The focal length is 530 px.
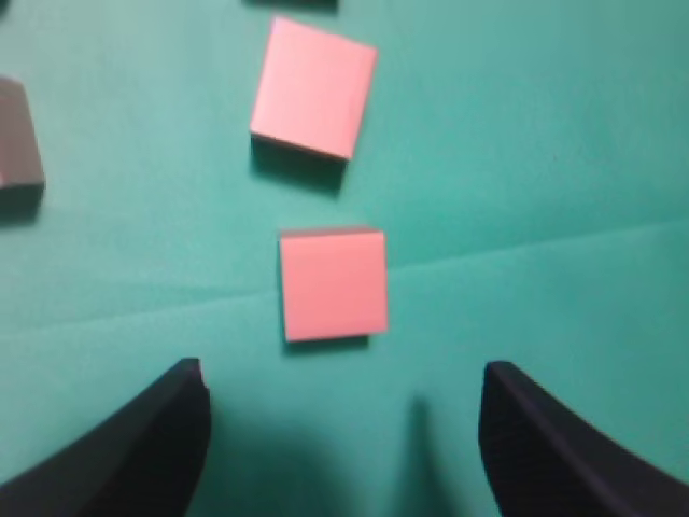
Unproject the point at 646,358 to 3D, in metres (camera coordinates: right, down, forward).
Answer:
(0.116, 0.046, 0.206)

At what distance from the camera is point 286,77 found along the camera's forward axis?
0.147 m

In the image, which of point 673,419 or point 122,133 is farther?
point 673,419

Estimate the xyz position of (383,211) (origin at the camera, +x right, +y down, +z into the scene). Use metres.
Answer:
(0.013, -0.010, 0.183)

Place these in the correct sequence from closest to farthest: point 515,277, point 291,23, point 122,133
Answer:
point 291,23
point 122,133
point 515,277

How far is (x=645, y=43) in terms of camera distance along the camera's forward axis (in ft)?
0.625

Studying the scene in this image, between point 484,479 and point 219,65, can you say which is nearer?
point 484,479

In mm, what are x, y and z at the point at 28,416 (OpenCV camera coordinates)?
(-104, 58, 174)

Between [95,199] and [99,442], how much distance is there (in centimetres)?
10.7

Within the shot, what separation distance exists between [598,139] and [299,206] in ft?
0.361

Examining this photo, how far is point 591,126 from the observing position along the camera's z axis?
19.1cm

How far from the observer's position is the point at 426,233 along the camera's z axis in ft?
0.612

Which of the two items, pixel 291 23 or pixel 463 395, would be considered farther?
pixel 463 395

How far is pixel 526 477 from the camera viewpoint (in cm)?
8.5

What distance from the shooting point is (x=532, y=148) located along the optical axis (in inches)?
7.42

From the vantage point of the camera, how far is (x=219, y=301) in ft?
0.586

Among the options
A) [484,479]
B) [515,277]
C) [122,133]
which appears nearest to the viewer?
[484,479]

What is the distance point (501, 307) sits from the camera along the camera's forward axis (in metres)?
0.194

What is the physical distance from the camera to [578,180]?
0.633 ft

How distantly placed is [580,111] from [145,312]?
0.166 metres

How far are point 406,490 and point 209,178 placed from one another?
134mm

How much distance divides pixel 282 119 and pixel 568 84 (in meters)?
0.106
